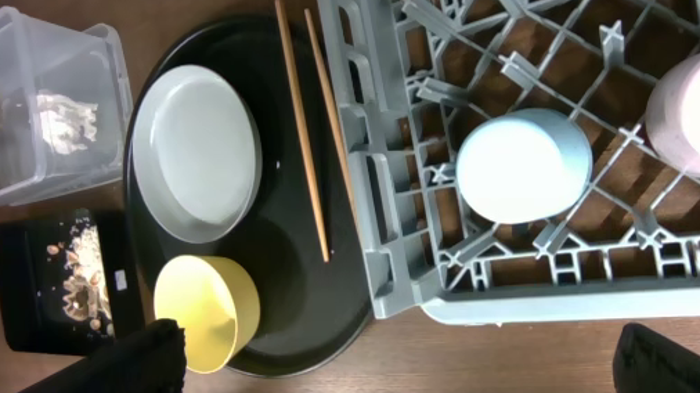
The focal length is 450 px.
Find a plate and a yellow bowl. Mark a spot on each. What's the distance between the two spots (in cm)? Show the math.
Plate: at (197, 137), depth ≈ 49.1 cm
Yellow bowl: at (205, 298), depth ≈ 48.8 cm
Gap in the image plane ≈ 17.6 cm
Depth gap = 49.1 − 48.8 = 0.3 cm
Straight-line distance = √(gap in the image plane² + depth gap²) = √(17.6² + 0.3²) = 17.6 cm
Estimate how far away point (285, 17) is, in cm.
40.6
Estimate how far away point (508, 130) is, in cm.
23.7
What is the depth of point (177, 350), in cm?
9.3
